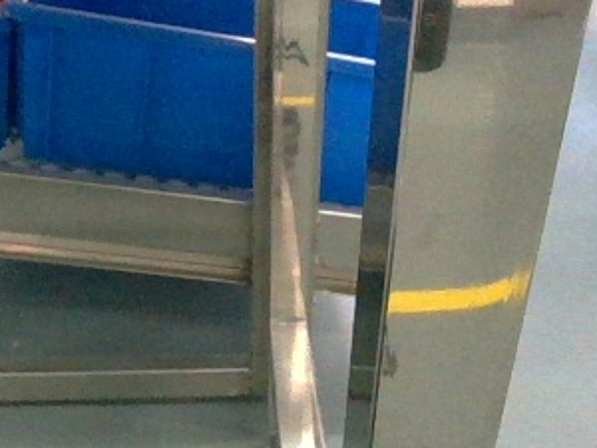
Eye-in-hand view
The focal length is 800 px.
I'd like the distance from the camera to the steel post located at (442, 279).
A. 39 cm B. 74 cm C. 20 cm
C
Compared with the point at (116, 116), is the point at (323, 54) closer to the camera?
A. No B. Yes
B
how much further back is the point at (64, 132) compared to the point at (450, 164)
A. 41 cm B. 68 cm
B
